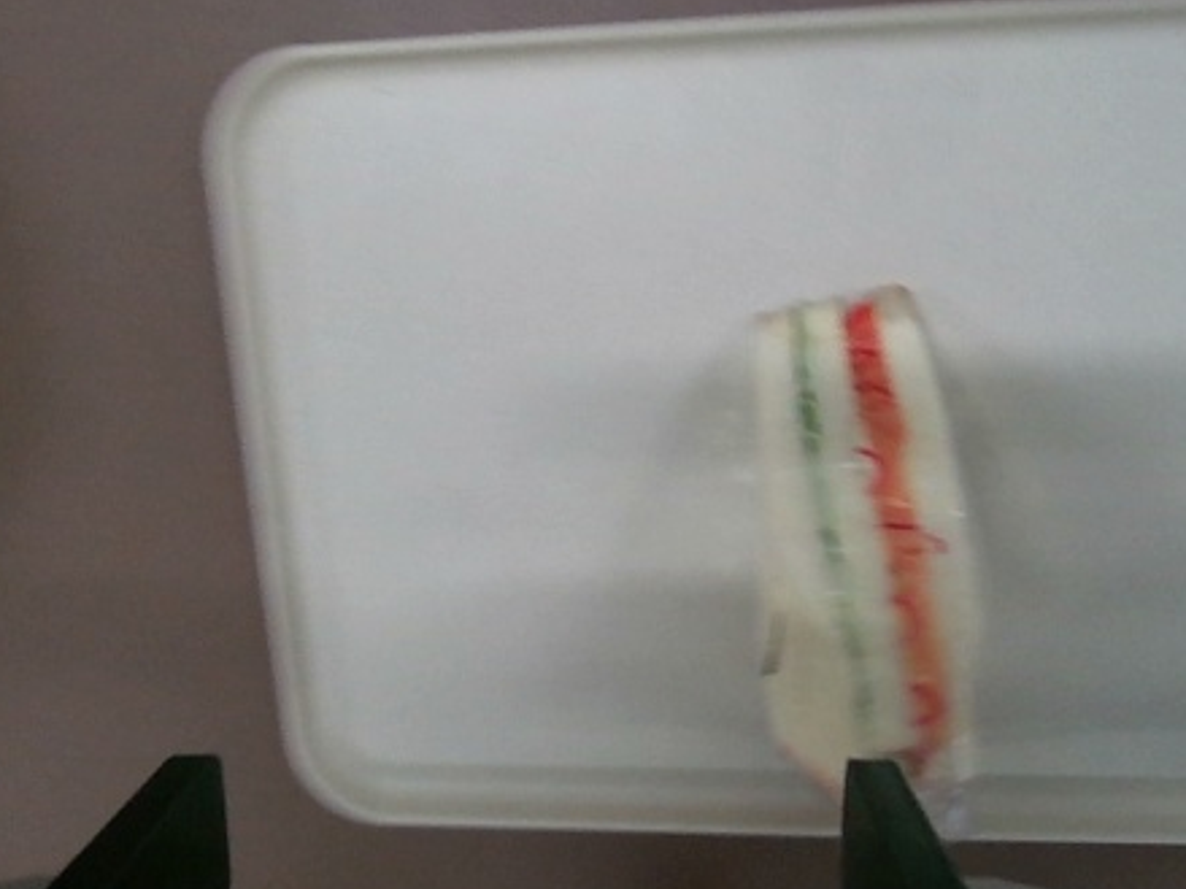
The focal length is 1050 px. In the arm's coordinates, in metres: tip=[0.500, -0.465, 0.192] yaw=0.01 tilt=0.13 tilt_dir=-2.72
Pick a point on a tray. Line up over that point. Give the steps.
Tray: at (506, 449)
Going straight down, the gripper lands at: (649, 471)
Error right in the image ≈ -0.048 m
Error up in the image ≈ 0.006 m
Image right, in the arm's axes = (cos(yaw), sin(yaw)) = (cos(0.01), sin(0.01)) = (1.000, 0.010)
Image up, in the arm's axes = (-sin(yaw), cos(yaw)) = (-0.010, 1.000)
Move = error right × image right + error up × image up = -0.048 × (1.000, 0.010) + 0.006 × (-0.010, 1.000) = (-0.048, 0.006) m
New position = tip + move = (0.500, -0.465) + (-0.048, 0.006) = (0.452, -0.459) m
Distance to move = √((-0.048)² + 0.006²) = 0.048 m
Lined up before the move (within 0.02 m)? 0.048 ≥ 0.02, so no
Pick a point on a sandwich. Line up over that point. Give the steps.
Sandwich: at (863, 557)
Going straight down, the gripper lands at: (649, 471)
Error right in the image ≈ 0.064 m
Error up in the image ≈ -0.011 m
Image right, in the arm's axes = (cos(yaw), sin(yaw)) = (cos(0.01), sin(0.01)) = (1.000, 0.010)
Image up, in the arm's axes = (-sin(yaw), cos(yaw)) = (-0.010, 1.000)
Move = error right × image right + error up × image up = 0.064 × (1.000, 0.010) + (-0.011) × (-0.010, 1.000) = (0.064, -0.010) m
New position = tip + move = (0.500, -0.465) + (0.064, -0.010) = (0.564, -0.475) m
Distance to move = √(0.064² + (-0.010)²) = 0.065 m
Lined up before the move (within 0.02 m)? 0.065 ≥ 0.02, so no
